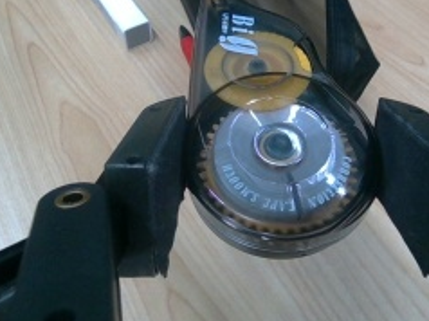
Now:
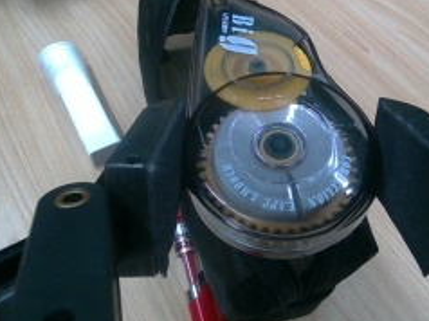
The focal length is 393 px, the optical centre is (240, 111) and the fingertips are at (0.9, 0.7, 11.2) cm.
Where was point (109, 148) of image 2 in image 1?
[140, 28]
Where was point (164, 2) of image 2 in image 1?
out of view
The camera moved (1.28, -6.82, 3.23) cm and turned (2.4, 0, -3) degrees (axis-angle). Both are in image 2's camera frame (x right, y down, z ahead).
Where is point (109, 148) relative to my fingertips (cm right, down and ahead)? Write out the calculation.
In image 1: (140, 28)
Lens distortion: small
With the camera's turn undone = (140, 28) rotated by (-2.4, 0, 3) degrees = (145, 40)
Disparity in y = 40 - 148 = -108 px
Pixels from centre = 40 - 111 = -71 px
Depth = (focal length · move down - pixels from centre · move ahead) / disparity = (393 · (-6.82) - (-71) · 3.23) / (-108) = (-2680.26 - (-229.33)) / (-108) = -2450.93 / (-108) = 22.7 cm
Right of the camera = (x - centre x) · depth / focal length = (109 - 240) · 22.7 / 393 = -7.6 cm
Down from the camera = (y - centre y) · depth / focal length = (148 - 111) · 22.7 / 393 = 2.1 cm
From the fingertips = (right, down, depth) - fingertips = (-7.6, 2.1, 22.7) - (0.9, 0.7, 11.2) = (-8.5, 1.4, 11.5) cm
Would closing now pinch that exact spot? no
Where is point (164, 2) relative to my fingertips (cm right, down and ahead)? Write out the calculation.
In image 1: out of view, so can't triangulate
Depth by eye ≈ 23.0 cm
Right of the camera = (x - centre x) · depth / focal length = (164 - 240) · 23.0 / 393 = -4.4 cm
Down from the camera = (y - centre y) · depth / focal length = (2 - 111) · 23.0 / 393 = -6.4 cm
From the fingertips = (right, down, depth) - fingertips = (-4.4, -6.4, 23.0) - (0.9, 0.7, 11.2) = (-5.3, -7.1, 11.8) cm
Would closing now pinch that exact spot? no
